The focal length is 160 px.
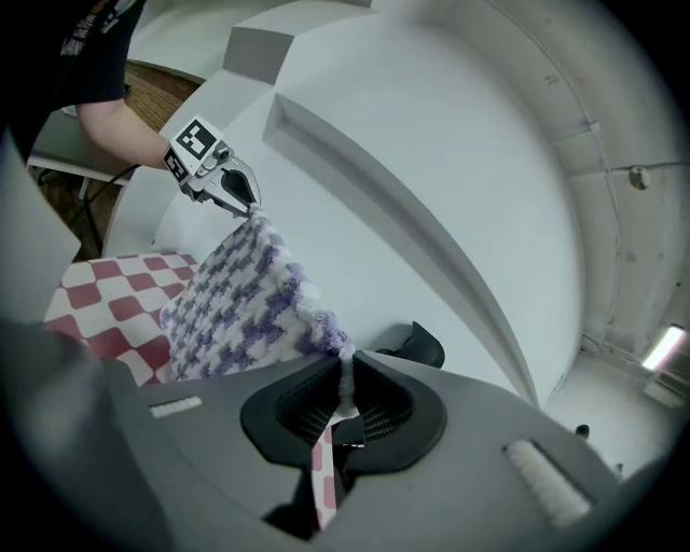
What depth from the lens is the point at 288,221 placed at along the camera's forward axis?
618 mm

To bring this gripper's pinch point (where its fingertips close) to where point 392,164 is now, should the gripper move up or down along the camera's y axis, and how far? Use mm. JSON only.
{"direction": "up", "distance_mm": 408}

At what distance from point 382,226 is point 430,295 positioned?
1.325ft

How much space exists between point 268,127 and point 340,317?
891 millimetres

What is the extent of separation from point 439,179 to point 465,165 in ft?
0.543

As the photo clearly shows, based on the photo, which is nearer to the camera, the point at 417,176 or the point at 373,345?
the point at 417,176

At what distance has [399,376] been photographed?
0.068m

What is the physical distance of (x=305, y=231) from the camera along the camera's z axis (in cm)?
63.1

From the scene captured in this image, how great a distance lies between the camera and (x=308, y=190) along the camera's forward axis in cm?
60.9

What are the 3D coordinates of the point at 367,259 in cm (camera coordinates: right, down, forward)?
(8.0, -5.0, 67.3)

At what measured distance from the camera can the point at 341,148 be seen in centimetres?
53.9

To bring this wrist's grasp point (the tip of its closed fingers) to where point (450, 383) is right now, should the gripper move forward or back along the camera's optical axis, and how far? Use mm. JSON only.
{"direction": "back", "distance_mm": 50}

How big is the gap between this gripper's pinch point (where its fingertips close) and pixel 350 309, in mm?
601

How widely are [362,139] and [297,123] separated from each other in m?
0.343

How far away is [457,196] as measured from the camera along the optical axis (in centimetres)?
51.2

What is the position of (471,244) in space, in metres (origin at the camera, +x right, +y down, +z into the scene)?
(0.484, -0.106, 0.544)

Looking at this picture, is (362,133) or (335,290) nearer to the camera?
(362,133)

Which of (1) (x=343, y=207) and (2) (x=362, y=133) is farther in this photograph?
(1) (x=343, y=207)

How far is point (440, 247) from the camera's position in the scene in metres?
0.661

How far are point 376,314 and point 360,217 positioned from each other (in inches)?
16.83

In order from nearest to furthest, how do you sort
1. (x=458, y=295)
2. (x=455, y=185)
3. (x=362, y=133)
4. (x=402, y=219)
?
(x=362, y=133) < (x=455, y=185) < (x=402, y=219) < (x=458, y=295)

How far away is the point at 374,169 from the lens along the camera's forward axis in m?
0.531

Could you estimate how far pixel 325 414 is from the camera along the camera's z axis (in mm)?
81

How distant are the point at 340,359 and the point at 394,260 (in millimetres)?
633

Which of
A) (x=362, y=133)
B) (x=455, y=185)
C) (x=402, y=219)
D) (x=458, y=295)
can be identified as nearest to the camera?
(x=362, y=133)

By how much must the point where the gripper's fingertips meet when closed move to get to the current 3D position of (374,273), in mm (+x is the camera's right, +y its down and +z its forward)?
(120, -45, 578)

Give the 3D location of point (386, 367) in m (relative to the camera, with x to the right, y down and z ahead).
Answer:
(0.021, 0.051, 0.078)
